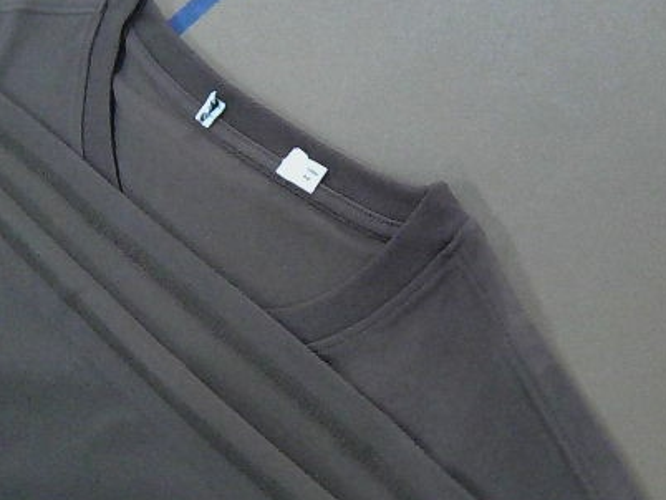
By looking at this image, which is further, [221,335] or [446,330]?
[221,335]

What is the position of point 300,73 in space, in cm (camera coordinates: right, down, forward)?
(-1.3, -7.3, 31.8)

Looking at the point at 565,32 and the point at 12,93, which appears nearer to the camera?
the point at 565,32

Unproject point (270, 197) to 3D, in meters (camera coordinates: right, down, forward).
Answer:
(-0.025, -0.022, 0.322)

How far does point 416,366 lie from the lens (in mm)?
287

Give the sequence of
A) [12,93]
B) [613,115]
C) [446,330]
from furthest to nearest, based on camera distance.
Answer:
[12,93] > [446,330] > [613,115]

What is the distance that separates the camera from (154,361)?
319mm

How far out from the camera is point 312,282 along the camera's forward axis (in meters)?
0.311

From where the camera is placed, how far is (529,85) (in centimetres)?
27.6

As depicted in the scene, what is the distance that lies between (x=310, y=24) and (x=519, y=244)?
12.7 centimetres

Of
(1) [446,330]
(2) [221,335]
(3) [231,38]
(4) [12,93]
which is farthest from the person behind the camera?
(4) [12,93]

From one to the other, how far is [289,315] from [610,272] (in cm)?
12.7

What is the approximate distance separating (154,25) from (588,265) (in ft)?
0.719

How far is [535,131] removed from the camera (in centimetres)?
27.3

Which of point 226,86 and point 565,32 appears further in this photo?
point 226,86

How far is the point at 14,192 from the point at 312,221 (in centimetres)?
14.8

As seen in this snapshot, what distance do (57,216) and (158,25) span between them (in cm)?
9.6

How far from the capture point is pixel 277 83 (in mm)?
323

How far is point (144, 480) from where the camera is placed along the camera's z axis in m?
0.318

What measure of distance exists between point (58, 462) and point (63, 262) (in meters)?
0.085

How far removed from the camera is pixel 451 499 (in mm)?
265

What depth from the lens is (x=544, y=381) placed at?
0.871 ft

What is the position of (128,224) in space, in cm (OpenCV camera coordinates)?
(-8.8, -1.1, 34.4)
